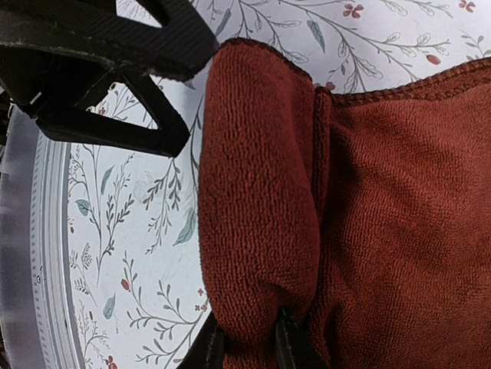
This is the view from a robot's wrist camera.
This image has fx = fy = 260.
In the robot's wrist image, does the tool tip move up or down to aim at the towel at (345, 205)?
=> up
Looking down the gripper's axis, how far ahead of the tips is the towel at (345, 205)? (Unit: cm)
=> 2.7 cm
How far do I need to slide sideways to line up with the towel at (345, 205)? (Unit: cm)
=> right: 4.0 cm
